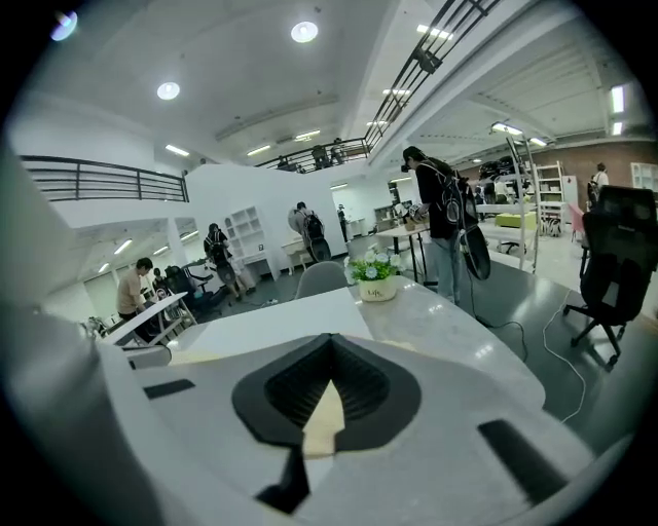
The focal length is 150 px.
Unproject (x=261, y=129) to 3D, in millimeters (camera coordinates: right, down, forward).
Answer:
(-3025, -5518, 5212)

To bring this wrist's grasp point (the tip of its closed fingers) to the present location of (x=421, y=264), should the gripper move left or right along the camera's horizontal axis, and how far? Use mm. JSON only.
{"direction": "right", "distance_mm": 1370}

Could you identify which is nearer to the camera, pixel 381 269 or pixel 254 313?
pixel 381 269

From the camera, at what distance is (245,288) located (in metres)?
3.004

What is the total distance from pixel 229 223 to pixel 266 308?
3733 millimetres

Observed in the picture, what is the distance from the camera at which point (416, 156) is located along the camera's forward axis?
111.1 cm

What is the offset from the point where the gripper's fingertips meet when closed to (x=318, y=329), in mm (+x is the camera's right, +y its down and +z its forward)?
(-35, 168, 344)

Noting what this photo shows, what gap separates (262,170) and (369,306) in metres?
4.128

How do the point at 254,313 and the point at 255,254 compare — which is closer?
the point at 254,313

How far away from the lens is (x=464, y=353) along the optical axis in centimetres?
22.5

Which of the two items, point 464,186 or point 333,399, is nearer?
point 333,399

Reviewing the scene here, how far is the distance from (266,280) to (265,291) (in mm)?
684

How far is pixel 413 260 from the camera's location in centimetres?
146.6

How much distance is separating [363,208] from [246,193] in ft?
13.001

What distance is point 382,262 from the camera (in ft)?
1.483

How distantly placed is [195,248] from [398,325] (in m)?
7.098

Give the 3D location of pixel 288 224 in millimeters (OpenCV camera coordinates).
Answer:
(-1077, -827, 3714)

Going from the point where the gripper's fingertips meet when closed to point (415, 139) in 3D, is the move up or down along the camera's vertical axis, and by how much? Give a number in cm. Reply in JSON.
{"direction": "up", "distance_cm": 254.3}

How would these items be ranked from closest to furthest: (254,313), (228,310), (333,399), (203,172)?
(333,399), (254,313), (228,310), (203,172)

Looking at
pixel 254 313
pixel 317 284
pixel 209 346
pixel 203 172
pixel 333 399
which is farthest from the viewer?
pixel 203 172

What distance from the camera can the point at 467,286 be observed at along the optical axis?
1429 mm

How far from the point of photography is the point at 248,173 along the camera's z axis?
3322 mm

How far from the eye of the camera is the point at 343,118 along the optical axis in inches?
212.69

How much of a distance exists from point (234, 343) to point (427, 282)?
198.4 centimetres

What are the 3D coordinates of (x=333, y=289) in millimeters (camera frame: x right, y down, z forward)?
(10, 178, 863)

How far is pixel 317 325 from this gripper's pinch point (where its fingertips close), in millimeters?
403

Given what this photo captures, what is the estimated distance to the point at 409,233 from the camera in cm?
134.0
